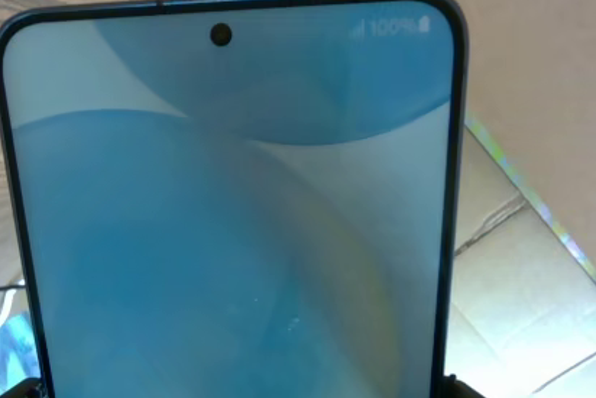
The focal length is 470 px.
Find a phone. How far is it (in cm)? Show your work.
Location: (230, 128)
Opposite edges: (22, 249), (452, 241)
Apparent size = √((452 − 22)² + (249 − 241)²) = 430 px
Actual size ≈ 7.2 cm
Distance from the camera = focal length × actual size / apparent size = 470 × 7.2 / 430 = 7.9 cm
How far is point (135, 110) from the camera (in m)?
0.07
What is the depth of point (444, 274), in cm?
7.8
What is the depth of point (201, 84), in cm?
7.1
